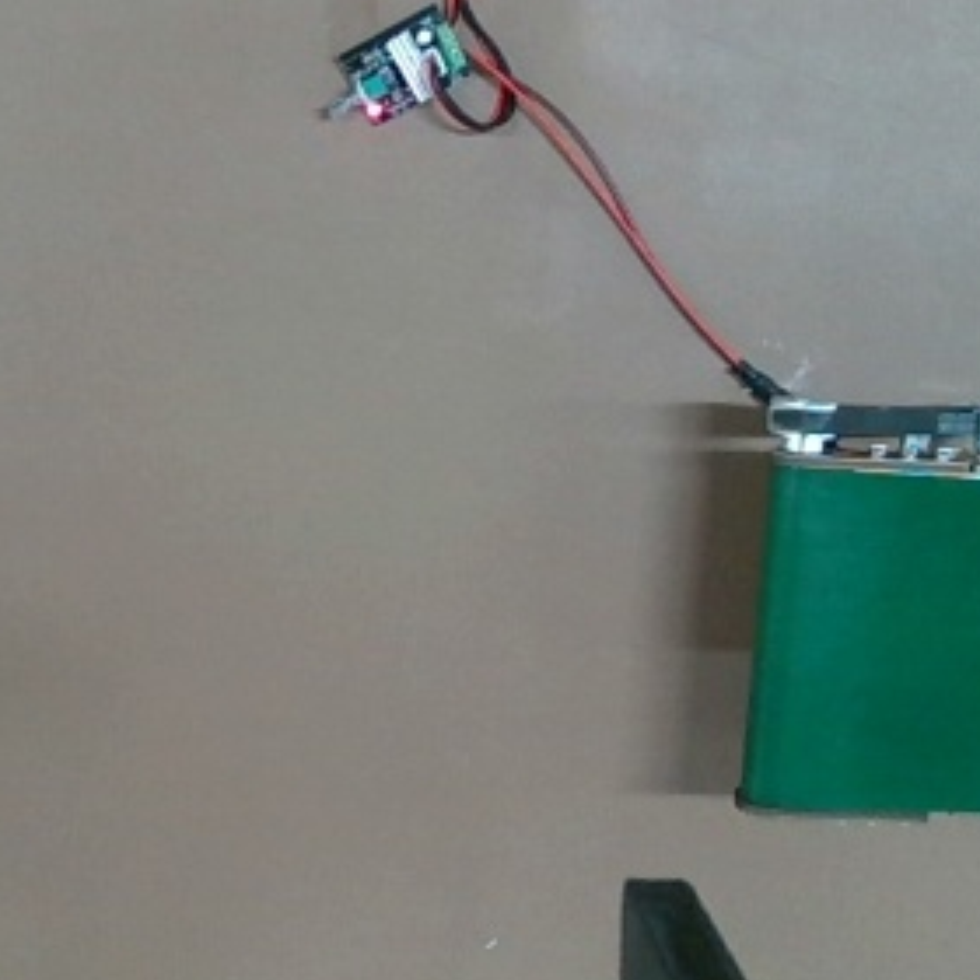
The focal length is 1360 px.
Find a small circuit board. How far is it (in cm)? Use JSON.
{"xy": [411, 57], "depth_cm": 59.3}
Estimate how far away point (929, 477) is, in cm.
56.9
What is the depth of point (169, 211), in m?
0.609
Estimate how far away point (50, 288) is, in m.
0.611
